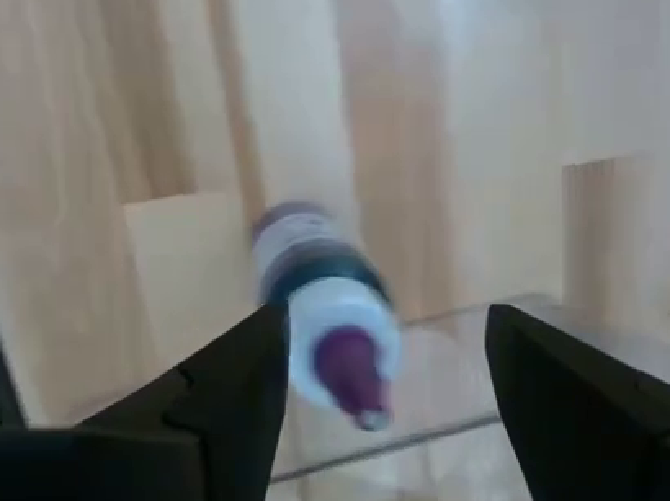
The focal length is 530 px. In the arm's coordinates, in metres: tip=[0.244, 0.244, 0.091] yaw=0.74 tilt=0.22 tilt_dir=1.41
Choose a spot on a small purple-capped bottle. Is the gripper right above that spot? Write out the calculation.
Small purple-capped bottle: pixel (314, 312)
Going straight down, the gripper lands at: (380, 306)
Gap right in the picture ~ -0.014 m
Gap up in the picture ~ -0.001 m
Picture right, in the arm's axes = (cos(yaw), sin(yaw)) = (cos(0.74), sin(0.74)) = (0.738, 0.674)
Picture up, in the arm's axes = (-sin(yaw), cos(yaw)) = (-0.674, 0.738)
Move = gap right * picture right + gap up * picture up = -0.014 * (0.738, 0.674) + (-0.001) * (-0.674, 0.738) = (-0.010, -0.010) m
Target = tip + move = (0.244, 0.244) + (-0.010, -0.010) = (0.234, 0.234) m
Distance to move = sqrt((-0.010)**2 + (-0.010)**2) = 0.014 m
Lined up (within 0.02 m)? 0.014 < 0.02, so yes
